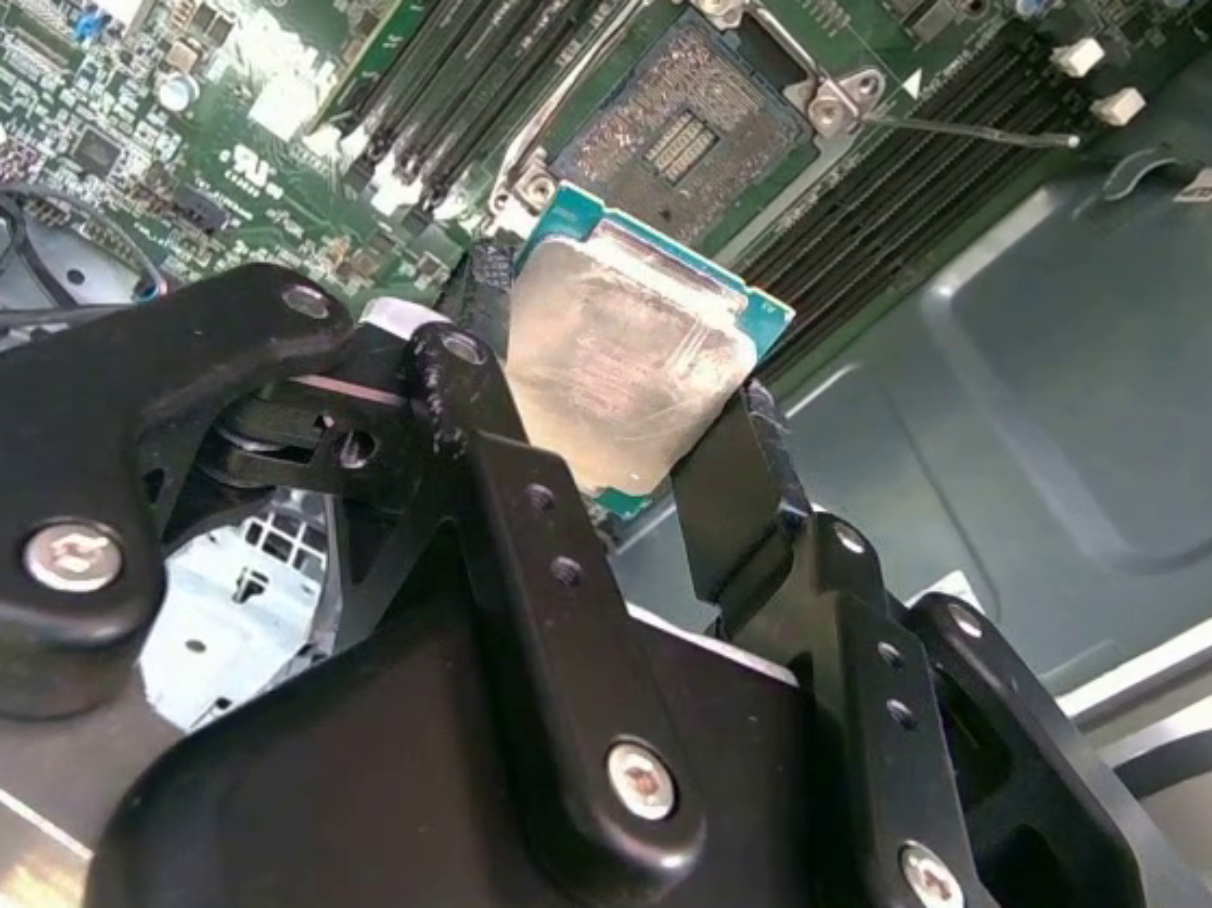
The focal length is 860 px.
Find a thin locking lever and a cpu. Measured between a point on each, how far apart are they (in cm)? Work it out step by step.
Thin locking lever: at (970, 126), depth ≈ 24.2 cm
Cpu: at (623, 356), depth ≈ 14.2 cm
Offset across the image ≈ 12.9 cm
Depth offset = 24.2 - 14.2 = 10.0 cm
Total distance = sqrt(offset across the image^2 + depth offset^2) = sqrt(12.9^2 + 10.0^2) = 16.3 cm
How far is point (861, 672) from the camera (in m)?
0.09
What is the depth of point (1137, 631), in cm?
16.0
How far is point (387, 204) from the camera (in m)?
0.24
